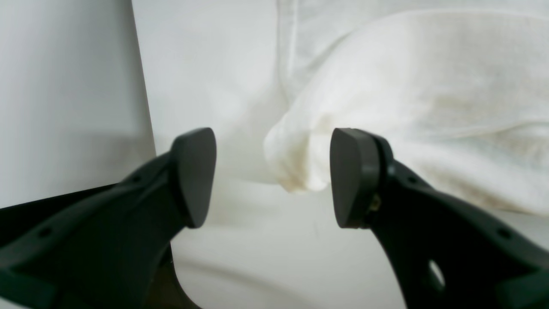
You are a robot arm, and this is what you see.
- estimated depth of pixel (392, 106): 16 centimeters
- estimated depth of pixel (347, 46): 17 centimeters
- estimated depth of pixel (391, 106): 16 centimeters
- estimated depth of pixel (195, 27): 24 centimeters
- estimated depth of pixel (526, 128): 13 centimeters
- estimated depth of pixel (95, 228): 6 centimeters
